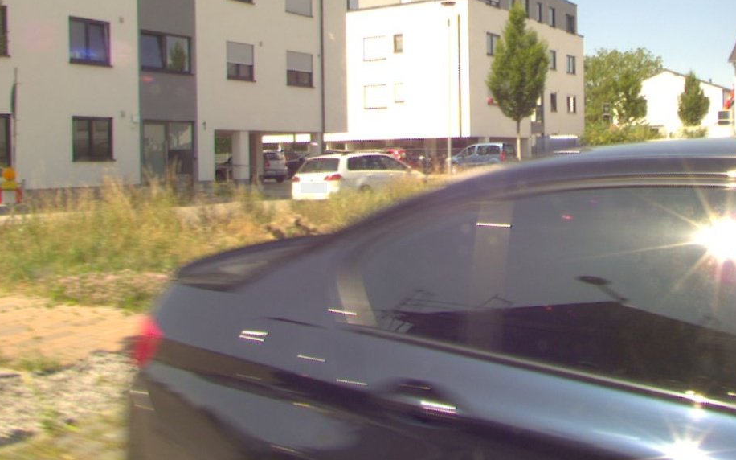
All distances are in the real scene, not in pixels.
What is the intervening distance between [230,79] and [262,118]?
2.10m

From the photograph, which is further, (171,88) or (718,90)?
(718,90)

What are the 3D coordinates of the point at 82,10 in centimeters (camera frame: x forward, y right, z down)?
(2401, -852, -636)

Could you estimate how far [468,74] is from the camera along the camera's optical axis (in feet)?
145

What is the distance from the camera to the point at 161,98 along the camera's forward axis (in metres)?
26.6

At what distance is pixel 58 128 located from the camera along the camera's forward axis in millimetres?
23660

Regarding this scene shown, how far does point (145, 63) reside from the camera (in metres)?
26.3

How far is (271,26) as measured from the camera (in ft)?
101

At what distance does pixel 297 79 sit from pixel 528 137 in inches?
917

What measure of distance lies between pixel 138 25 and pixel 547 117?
34.7 meters

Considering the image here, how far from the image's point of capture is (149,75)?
26.2m

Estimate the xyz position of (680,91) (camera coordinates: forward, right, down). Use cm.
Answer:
(6441, 2667, -1132)

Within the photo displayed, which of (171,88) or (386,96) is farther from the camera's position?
(386,96)

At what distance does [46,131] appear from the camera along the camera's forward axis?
2339 centimetres

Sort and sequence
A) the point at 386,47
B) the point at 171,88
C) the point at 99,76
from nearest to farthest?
the point at 99,76, the point at 171,88, the point at 386,47

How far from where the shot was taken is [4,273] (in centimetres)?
921

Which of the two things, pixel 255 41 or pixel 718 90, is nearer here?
pixel 255 41

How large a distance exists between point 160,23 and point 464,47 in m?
22.0

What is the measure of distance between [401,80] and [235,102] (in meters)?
19.3

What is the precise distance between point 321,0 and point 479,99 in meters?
15.0

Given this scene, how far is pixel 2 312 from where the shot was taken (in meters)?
7.65

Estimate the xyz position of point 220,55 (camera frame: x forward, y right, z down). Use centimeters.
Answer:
(2863, -529, -607)

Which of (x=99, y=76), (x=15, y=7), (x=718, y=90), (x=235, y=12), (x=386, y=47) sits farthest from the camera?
(x=718, y=90)
